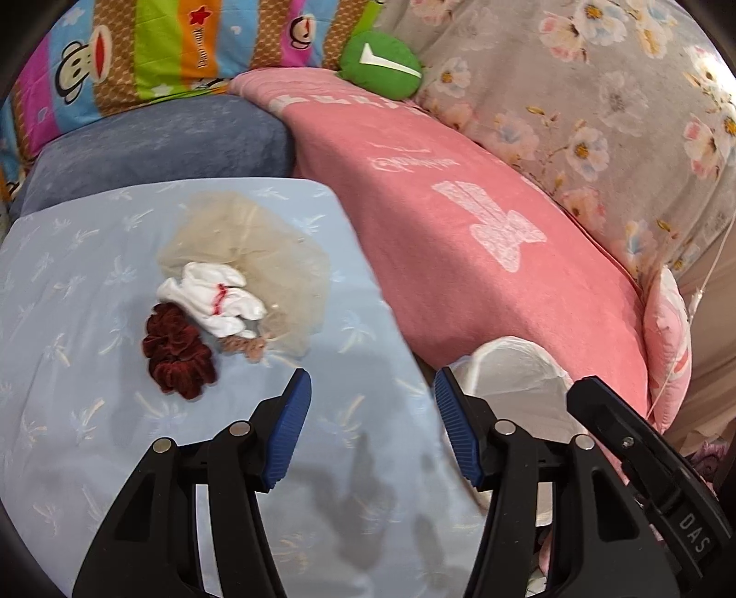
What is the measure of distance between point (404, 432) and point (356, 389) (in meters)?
0.062

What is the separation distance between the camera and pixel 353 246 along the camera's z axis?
0.378 metres

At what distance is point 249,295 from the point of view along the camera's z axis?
0.224 m

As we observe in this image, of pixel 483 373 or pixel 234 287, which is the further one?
pixel 483 373

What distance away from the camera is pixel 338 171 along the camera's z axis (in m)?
0.520

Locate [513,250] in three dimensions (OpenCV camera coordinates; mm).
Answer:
(246, -88, 454)

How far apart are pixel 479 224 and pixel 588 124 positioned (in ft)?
2.172

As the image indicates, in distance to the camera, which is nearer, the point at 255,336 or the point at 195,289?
the point at 195,289

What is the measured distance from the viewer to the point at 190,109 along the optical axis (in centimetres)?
53.5

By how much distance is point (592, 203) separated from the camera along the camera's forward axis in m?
0.698

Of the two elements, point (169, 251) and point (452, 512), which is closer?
point (452, 512)

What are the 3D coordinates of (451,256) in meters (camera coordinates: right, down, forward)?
(0.118, -0.067, 0.421)

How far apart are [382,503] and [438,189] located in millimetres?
484

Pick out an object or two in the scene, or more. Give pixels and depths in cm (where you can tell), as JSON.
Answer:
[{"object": "pink blanket", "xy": [483, 207], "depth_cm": 51.6}, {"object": "striped monkey pillow", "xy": [138, 51]}, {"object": "red thread", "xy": [216, 299]}, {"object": "small brownish scrap", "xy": [249, 347], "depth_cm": 23.3}, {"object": "floral duvet", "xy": [598, 92]}, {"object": "dark red velvet scrunchie", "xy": [177, 357], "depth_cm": 18.7}]

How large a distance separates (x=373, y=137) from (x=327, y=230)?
0.315 meters

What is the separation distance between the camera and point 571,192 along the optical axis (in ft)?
2.450

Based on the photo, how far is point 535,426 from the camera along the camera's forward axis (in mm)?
384

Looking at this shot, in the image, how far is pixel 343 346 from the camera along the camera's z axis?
11.12 inches
